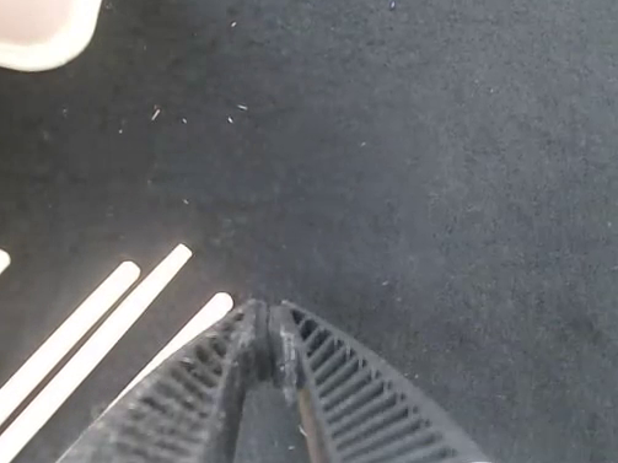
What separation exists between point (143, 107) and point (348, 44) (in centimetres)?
7.0

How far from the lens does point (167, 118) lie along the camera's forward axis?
0.171 m

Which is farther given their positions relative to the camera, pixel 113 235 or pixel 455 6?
pixel 455 6

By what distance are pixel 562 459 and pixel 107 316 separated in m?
0.133

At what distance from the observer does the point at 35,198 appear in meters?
0.158

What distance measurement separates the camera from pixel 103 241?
0.516 ft

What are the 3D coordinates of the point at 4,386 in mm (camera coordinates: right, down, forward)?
(-77, 39, 142)

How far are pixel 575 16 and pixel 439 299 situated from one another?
0.121 m

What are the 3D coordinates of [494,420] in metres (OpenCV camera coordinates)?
(0.053, 0.054, 0.157)

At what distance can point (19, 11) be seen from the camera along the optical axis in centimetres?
17.1

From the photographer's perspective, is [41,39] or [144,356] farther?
[41,39]

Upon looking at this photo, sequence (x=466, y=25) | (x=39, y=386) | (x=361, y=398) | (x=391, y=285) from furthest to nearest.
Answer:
(x=466, y=25), (x=391, y=285), (x=39, y=386), (x=361, y=398)

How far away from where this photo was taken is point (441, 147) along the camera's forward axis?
0.595 ft

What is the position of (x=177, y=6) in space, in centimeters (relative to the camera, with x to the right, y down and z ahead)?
(-4.2, -7.3, 18.3)

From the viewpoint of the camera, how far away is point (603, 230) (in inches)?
7.12

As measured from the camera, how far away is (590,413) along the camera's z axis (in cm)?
16.2

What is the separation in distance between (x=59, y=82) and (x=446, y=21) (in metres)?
0.129

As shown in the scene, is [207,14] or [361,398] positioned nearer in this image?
[361,398]

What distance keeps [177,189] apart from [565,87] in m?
0.137

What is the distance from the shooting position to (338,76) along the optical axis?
184 millimetres

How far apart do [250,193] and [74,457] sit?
97mm

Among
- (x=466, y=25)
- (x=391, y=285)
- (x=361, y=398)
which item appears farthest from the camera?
(x=466, y=25)

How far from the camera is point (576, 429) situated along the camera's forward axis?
0.160 metres
